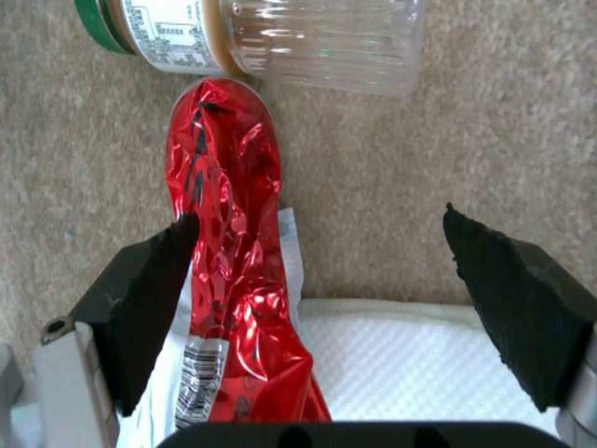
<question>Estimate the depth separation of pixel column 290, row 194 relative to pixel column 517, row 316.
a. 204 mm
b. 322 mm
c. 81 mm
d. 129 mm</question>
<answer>c</answer>
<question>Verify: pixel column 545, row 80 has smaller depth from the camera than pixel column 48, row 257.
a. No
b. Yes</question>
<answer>b</answer>
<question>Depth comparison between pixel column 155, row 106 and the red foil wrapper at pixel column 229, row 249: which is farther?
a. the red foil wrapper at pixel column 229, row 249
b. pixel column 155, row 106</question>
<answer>b</answer>
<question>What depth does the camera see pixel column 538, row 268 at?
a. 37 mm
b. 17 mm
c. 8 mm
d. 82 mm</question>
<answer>d</answer>
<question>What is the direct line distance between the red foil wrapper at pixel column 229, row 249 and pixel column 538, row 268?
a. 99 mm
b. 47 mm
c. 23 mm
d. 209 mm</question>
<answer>a</answer>
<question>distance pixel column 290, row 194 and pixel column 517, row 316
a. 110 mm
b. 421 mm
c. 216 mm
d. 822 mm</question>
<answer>a</answer>
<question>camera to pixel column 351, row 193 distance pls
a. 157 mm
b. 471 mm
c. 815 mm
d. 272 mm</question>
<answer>a</answer>
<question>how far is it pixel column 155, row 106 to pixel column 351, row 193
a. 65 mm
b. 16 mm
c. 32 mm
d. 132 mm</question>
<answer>d</answer>
